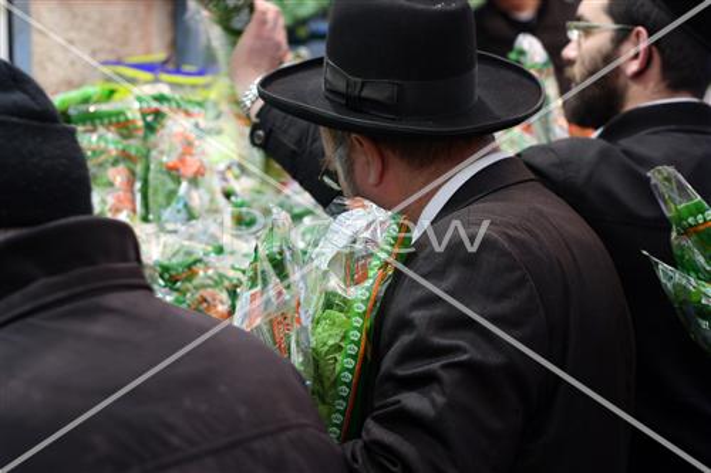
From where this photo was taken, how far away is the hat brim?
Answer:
1.92 metres
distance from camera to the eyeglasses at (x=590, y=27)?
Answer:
2.37 metres
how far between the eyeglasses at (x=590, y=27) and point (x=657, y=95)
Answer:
0.18 metres
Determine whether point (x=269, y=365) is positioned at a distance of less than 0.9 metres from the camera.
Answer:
nope
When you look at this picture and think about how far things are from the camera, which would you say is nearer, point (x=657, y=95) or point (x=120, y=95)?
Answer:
point (x=657, y=95)
